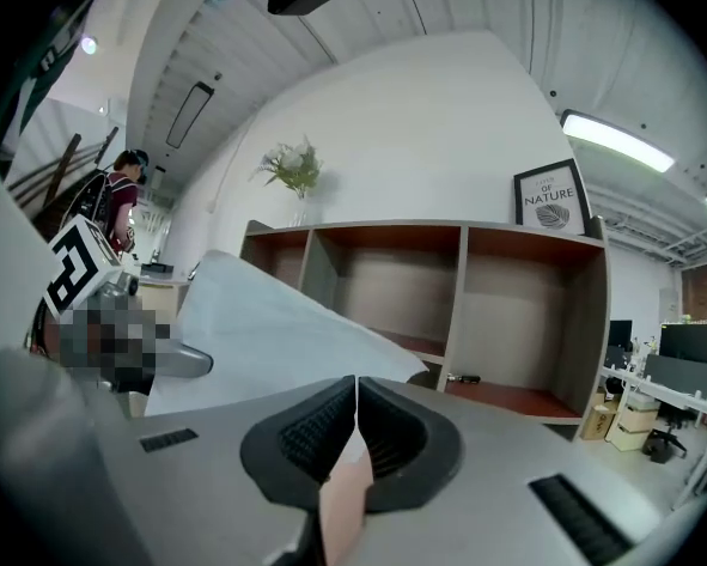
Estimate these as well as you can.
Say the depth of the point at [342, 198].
55.9 centimeters
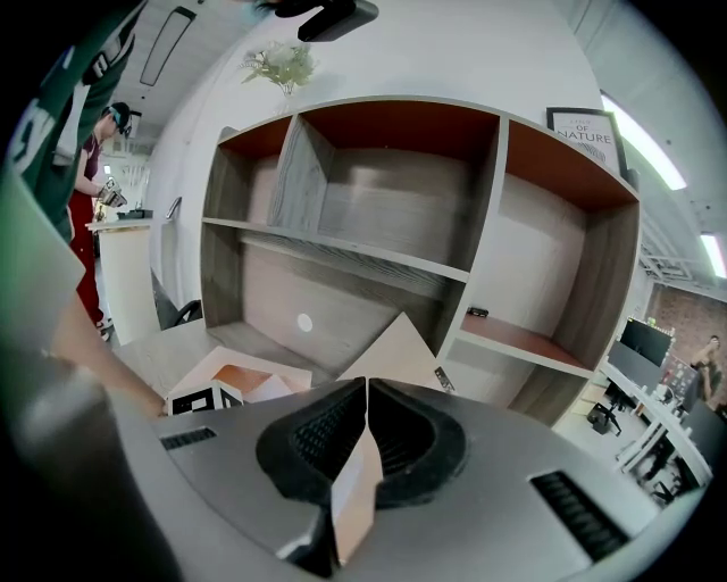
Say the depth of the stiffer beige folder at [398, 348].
27.3 centimeters
